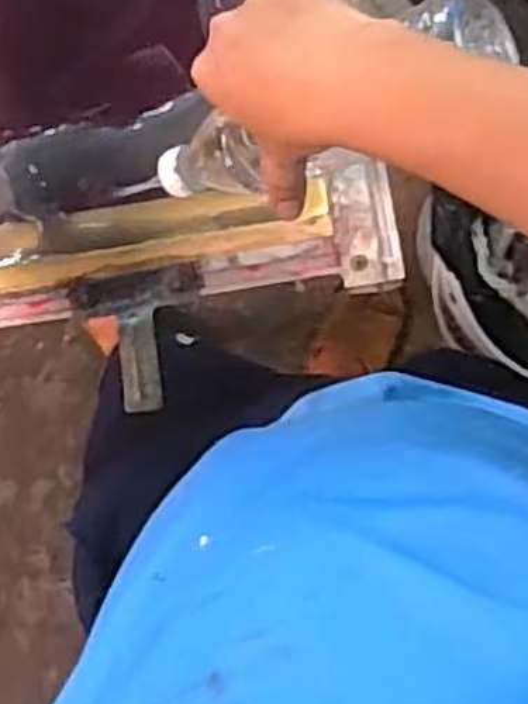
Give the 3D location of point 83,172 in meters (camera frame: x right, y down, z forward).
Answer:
(-0.125, -0.124, 0.634)

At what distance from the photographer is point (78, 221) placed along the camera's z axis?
2.097ft

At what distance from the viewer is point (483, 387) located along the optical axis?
123.9 cm

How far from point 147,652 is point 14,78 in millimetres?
433

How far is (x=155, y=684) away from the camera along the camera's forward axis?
12.78 inches

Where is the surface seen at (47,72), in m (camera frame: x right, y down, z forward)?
(-0.152, -0.196, 0.632)

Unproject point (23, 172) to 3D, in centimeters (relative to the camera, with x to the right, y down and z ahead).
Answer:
(-16.7, -12.4, 63.2)

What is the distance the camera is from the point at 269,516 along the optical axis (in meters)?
0.378

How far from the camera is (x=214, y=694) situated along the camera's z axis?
1.015 feet

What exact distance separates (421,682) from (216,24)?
0.300 metres

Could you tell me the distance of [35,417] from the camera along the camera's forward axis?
1381 mm

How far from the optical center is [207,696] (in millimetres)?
310

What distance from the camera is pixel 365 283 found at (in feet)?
2.026

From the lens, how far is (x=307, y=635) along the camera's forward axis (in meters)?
0.319
